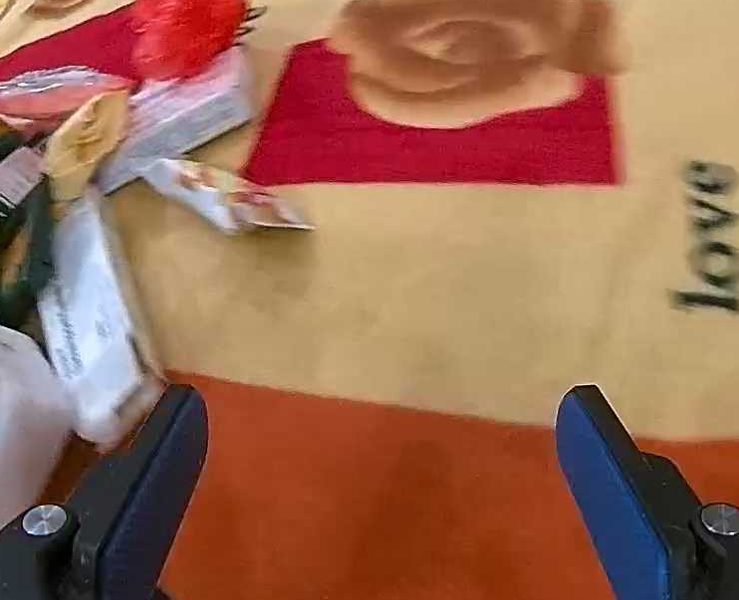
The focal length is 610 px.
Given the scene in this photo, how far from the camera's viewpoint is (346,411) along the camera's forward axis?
0.189 meters

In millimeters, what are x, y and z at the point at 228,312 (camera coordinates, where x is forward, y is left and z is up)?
(221, 51, -5)

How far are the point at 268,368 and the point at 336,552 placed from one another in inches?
2.62

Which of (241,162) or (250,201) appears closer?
(250,201)

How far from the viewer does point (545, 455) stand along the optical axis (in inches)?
6.45

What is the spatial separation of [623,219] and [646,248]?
0.044 ft

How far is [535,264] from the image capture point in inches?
7.55

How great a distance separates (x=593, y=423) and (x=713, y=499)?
7.4cm

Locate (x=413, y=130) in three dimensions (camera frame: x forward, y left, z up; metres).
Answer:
(0.236, -0.018, 0.066)

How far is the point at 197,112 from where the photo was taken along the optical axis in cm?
25.5

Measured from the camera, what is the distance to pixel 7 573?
0.212 feet

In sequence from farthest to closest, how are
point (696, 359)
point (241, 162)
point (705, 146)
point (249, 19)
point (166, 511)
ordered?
1. point (249, 19)
2. point (241, 162)
3. point (705, 146)
4. point (696, 359)
5. point (166, 511)

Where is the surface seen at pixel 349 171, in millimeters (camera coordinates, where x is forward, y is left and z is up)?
(236, 8, 50)

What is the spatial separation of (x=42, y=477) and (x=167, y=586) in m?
0.060

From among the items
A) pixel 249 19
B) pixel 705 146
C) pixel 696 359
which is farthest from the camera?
pixel 249 19

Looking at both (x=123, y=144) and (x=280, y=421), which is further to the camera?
(x=123, y=144)

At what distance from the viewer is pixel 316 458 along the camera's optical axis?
0.185m

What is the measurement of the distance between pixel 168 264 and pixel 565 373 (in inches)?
6.29

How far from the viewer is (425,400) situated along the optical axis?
7.20 inches

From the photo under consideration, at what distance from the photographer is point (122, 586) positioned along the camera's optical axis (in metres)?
0.074

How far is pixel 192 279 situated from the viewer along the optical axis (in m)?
0.234

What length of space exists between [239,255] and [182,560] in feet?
0.378

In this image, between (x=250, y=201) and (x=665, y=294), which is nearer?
(x=665, y=294)
